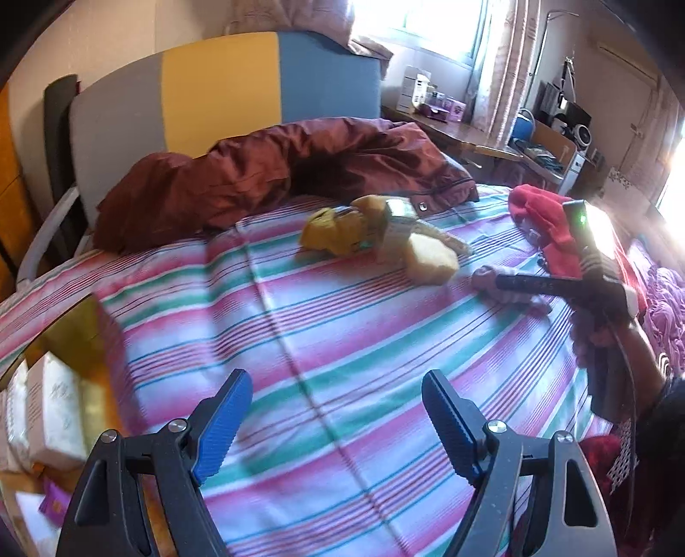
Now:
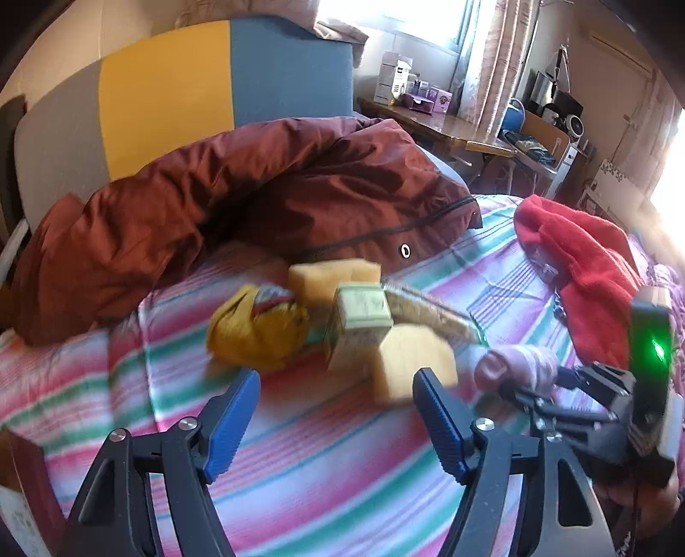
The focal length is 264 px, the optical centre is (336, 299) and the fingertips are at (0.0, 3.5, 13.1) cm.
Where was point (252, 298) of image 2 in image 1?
[332, 211]
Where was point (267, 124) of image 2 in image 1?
[332, 119]
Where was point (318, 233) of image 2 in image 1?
[368, 187]
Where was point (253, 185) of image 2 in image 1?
[325, 155]
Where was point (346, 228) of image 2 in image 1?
[385, 186]
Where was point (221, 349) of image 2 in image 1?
[310, 239]
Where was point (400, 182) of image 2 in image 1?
[419, 163]
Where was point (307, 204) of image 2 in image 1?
[360, 169]
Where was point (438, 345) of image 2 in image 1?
[447, 250]
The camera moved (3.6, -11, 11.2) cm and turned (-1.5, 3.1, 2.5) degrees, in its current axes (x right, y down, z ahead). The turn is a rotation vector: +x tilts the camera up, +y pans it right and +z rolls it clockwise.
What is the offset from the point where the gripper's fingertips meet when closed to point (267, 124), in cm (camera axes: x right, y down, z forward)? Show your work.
Same point in image 1: (332, 119)
Lens distortion: too large to triangulate
Estimated depth ≈ 22.3 cm
Right of the camera ≈ -7.2 cm
Down from the camera ≈ -18.2 cm
From the fingertips = (right, down, depth) - fingertips = (-7.2, -18.2, 22.3) - (0.0, 3.5, 13.1) = (-7.2, -21.7, 9.2) cm
Between the fingers? no
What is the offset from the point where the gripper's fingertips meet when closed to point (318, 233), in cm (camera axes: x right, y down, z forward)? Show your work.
Same point in image 1: (368, 187)
Lens distortion: too large to triangulate
Estimated depth ≈ 23.2 cm
Right of the camera ≈ -1.7 cm
Down from the camera ≈ -5.9 cm
From the fingertips = (right, down, depth) - fingertips = (-1.7, -5.9, 23.2) - (0.0, 3.5, 13.1) = (-1.7, -9.4, 10.1) cm
Between the fingers? no
